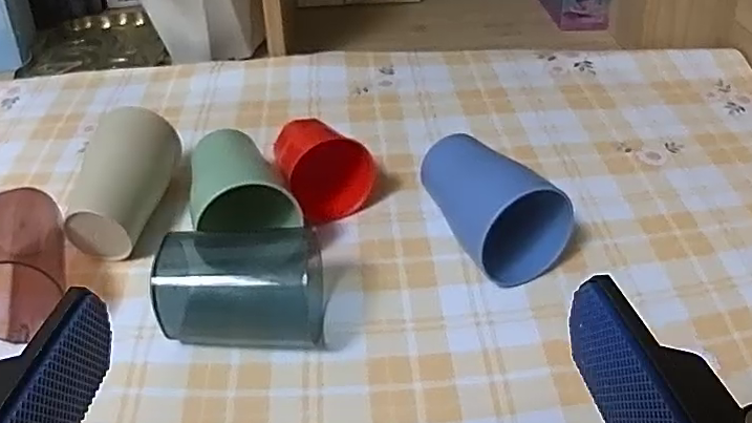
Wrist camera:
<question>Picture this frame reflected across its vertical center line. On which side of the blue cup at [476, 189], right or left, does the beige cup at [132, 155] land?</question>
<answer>right</answer>
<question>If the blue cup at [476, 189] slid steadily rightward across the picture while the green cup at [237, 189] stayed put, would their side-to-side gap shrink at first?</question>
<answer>no</answer>
